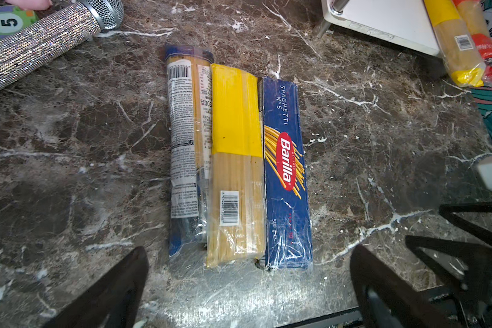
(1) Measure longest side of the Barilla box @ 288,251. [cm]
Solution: close to 26 centimetres
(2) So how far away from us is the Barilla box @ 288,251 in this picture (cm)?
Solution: Roughly 27 centimetres from the viewpoint.
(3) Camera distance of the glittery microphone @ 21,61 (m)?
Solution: About 0.24 metres from the camera.
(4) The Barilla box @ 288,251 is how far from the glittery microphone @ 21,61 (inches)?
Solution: Somewhere around 15 inches.
